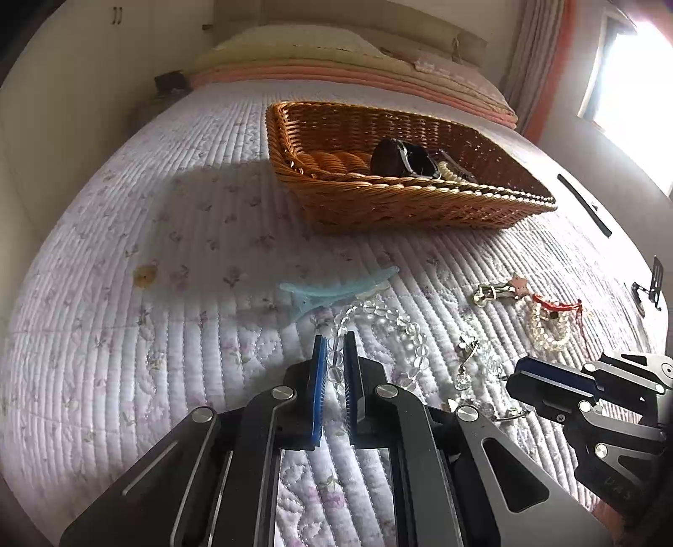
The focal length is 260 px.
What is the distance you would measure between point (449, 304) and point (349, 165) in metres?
0.164

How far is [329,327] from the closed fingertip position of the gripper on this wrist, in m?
0.015

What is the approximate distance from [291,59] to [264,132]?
0.801 metres

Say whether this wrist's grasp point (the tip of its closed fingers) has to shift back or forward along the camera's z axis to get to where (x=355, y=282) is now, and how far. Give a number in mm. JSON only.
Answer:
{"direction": "forward", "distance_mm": 36}

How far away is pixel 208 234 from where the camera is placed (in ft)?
0.576

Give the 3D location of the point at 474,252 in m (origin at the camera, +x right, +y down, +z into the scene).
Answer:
(0.123, -0.024, 0.208)

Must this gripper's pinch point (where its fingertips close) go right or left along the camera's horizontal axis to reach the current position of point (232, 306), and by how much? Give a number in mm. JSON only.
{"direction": "left", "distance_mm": 60}

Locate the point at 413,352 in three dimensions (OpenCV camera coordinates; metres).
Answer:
(0.044, 0.042, 0.140)

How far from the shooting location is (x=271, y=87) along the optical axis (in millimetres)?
624

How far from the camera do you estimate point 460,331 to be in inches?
6.04

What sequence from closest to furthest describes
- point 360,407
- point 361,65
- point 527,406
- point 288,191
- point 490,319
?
point 360,407 < point 527,406 < point 490,319 < point 288,191 < point 361,65

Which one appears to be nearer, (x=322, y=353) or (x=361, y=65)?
(x=322, y=353)

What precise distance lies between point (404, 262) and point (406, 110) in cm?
63.0

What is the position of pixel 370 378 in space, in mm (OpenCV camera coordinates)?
(12, 36, 89)

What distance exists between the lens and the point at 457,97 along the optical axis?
977 mm

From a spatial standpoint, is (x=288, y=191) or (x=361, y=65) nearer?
(x=288, y=191)

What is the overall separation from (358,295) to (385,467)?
4.00 inches

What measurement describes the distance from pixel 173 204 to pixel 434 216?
0.228m

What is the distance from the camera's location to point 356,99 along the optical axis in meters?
0.584

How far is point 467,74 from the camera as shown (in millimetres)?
954

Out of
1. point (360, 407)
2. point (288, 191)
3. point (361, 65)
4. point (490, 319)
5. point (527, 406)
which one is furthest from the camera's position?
point (361, 65)

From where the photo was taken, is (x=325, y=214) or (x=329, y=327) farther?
(x=325, y=214)

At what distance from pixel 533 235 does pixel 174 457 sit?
383 millimetres

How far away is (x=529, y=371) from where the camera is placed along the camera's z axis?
108 millimetres

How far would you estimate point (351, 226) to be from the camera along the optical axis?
0.615 ft

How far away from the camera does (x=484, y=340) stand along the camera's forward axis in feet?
0.498

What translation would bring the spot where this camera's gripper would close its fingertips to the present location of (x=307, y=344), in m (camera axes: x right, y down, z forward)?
(-0.015, 0.000, 0.005)
